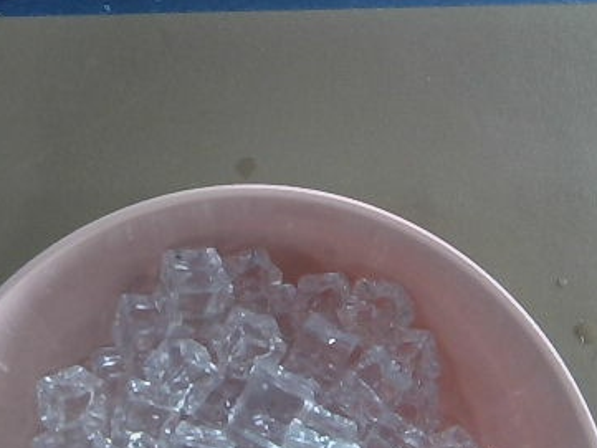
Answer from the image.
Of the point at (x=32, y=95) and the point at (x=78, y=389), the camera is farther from the point at (x=32, y=95).
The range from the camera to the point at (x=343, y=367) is 0.272 m.
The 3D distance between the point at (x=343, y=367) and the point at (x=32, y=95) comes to 0.173 m.
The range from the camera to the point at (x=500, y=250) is 0.319 m.
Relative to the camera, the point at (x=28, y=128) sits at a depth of 0.319 m.
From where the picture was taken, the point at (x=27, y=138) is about 0.318 m away.
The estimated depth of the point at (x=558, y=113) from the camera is 0.322 m.
